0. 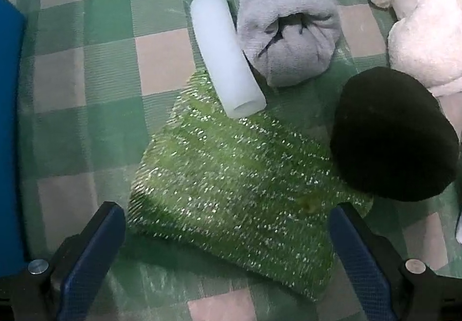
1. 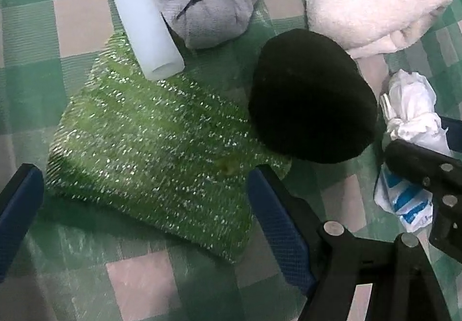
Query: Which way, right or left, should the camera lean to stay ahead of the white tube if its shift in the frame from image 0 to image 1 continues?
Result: Left.
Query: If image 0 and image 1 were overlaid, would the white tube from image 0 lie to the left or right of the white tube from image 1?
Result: Right.
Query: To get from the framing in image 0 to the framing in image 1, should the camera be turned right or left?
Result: Right.
